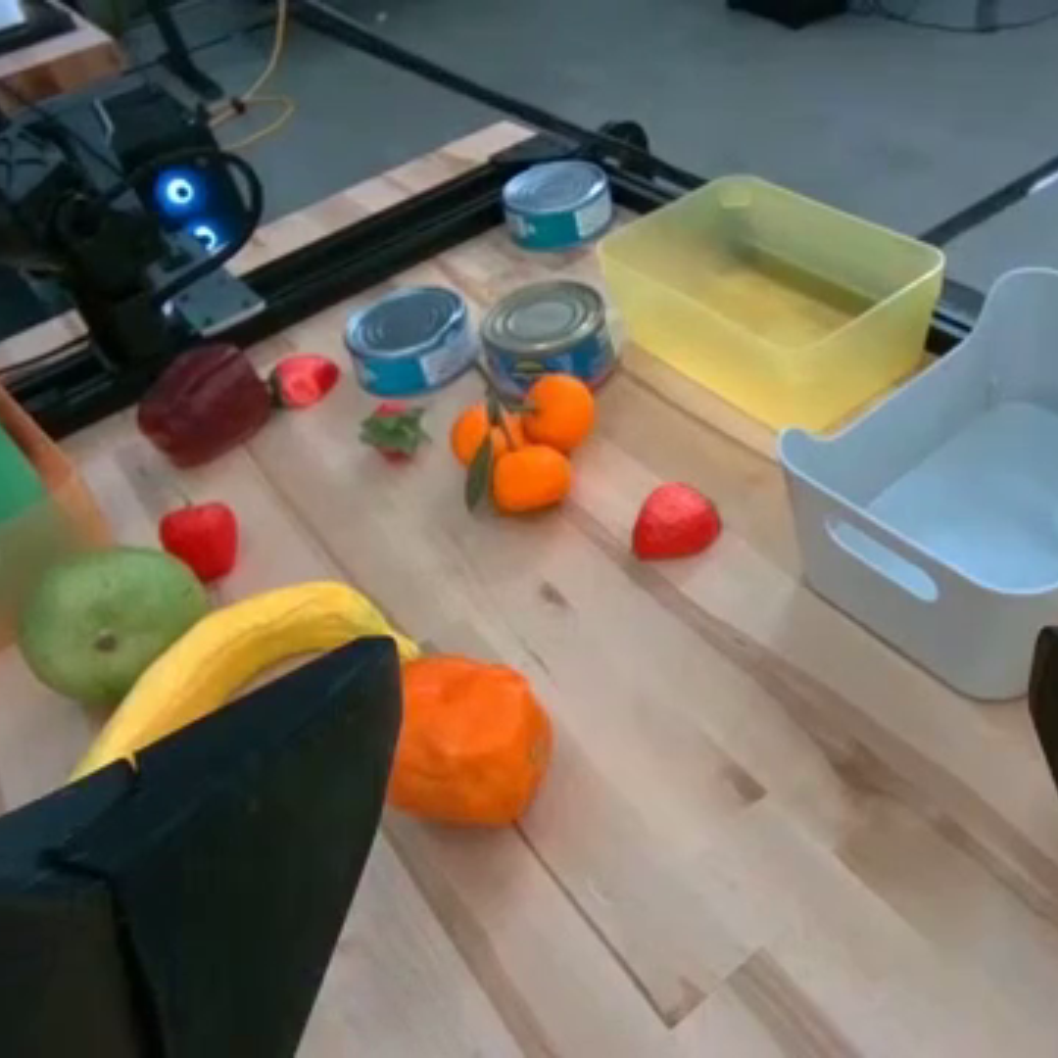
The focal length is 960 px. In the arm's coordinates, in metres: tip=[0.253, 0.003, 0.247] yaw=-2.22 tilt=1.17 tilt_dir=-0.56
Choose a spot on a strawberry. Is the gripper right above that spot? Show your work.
Strawberry: pixel (674, 530)
Going straight down, the gripper lands: below the picture
Error right in the picture ≈ -0.050 m
Error up in the picture ≈ 0.279 m
Picture right, in the arm's axes = (cos(yaw), sin(yaw)) = (cos(-2.22), sin(-2.22)) = (-0.605, -0.797)
Picture up, in the arm's axes = (-sin(yaw), cos(yaw)) = (0.797, -0.605)
Move = error right × picture right + error up × picture up = -0.050 × (-0.605, -0.797) + 0.279 × (0.797, -0.605) = (0.253, -0.129) m
Target = tip + move = (0.253, 0.003) + (0.253, -0.129) = (0.506, -0.126) m
Length of the move = √(0.253² + (-0.129)²) = 0.284 m
Lined up (within 0.02 m)? 0.284 ≥ 0.02, so no
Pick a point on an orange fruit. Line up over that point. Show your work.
Orange fruit: pixel (556, 421)
Going straight down, the gripper lands: below the picture
Error right in the picture ≈ -0.111 m
Error up in the picture ≈ 0.358 m
Picture right, in the arm's axes = (cos(yaw), sin(yaw)) = (cos(-2.22), sin(-2.22)) = (-0.605, -0.797)
Picture up, in the arm's axes = (-sin(yaw), cos(yaw)) = (0.797, -0.605)
Move = error right × picture right + error up × picture up = -0.111 × (-0.605, -0.797) + 0.358 × (0.797, -0.605) = (0.352, -0.128) m
Target = tip + move = (0.253, 0.003) + (0.352, -0.128) = (0.605, -0.125) m
Length of the move = √(0.352² + (-0.128)²) = 0.375 m
Lined up before moving (within 0.02 m)? 0.375 ≥ 0.02, so no
